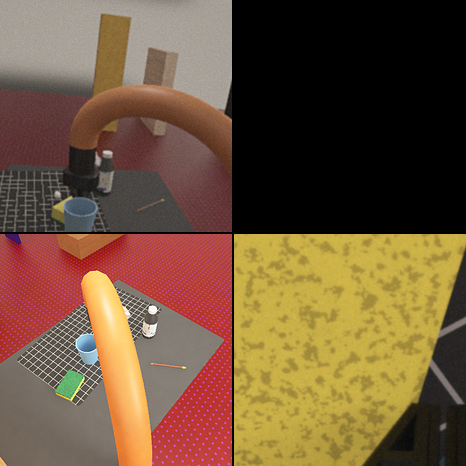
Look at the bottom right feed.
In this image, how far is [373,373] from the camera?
0.404 feet

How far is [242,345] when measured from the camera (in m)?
0.12

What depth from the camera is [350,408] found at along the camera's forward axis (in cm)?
12.8

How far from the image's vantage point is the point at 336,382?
12.5cm

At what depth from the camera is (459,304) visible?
0.16m

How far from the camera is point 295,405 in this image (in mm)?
129
